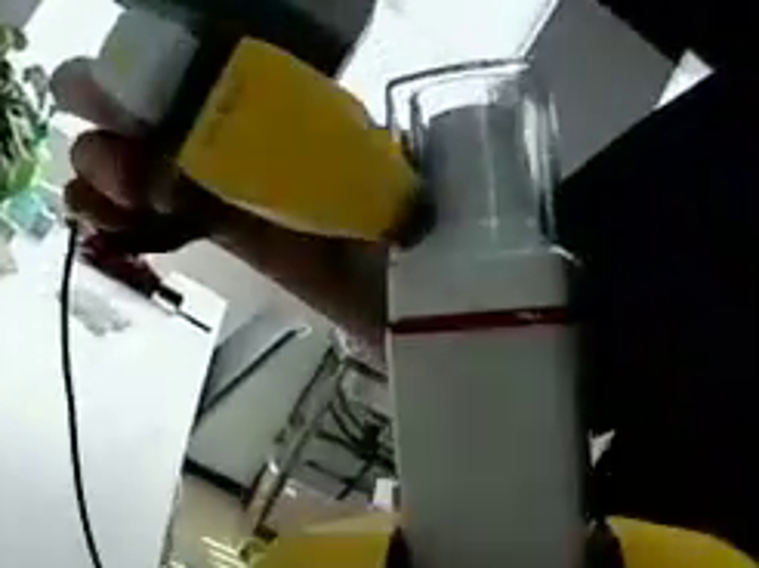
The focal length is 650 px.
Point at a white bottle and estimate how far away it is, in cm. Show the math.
Location: (479, 322)
Endpoints: (397, 435), (582, 421)
Apparent size = √((582 - 397)² + (435 - 421)²) = 186 px
Physical size ≈ 3.0 cm
Distance from the camera = focal length · physical size / apparent size = 650 · 3.0 / 186 = 10.5 cm
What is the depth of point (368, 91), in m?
2.509
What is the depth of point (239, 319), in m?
2.336
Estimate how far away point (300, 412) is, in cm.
238.8
